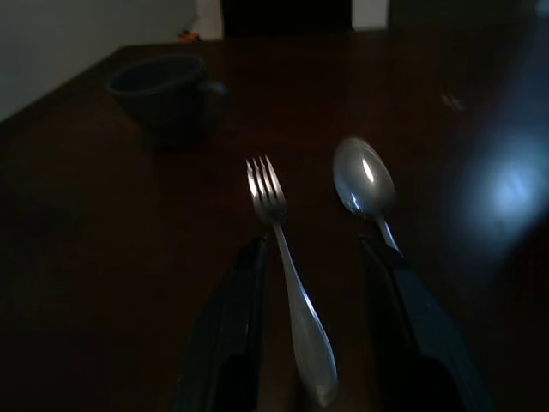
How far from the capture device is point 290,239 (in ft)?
0.723

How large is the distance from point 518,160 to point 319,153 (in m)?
0.146

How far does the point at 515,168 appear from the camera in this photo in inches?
9.61

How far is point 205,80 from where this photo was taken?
12.57 inches

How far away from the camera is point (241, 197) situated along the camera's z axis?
10.24 inches

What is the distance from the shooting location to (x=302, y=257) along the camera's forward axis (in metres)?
0.206

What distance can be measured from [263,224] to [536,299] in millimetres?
155

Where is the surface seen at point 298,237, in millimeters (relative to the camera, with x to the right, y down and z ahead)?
(15, 23, 221)

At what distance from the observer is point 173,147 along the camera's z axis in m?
0.331

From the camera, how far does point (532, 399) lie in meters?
0.140

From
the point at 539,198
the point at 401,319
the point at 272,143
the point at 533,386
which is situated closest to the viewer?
the point at 401,319

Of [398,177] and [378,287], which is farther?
[398,177]

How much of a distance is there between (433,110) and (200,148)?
0.722 ft

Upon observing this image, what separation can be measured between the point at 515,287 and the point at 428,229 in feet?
0.174

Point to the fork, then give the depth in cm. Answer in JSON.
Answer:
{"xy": [290, 283], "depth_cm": 19.0}

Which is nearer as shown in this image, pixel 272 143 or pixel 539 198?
pixel 539 198

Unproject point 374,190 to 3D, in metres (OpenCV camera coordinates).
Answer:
(0.064, -0.008, 0.223)

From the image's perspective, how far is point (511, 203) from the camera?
0.720 ft
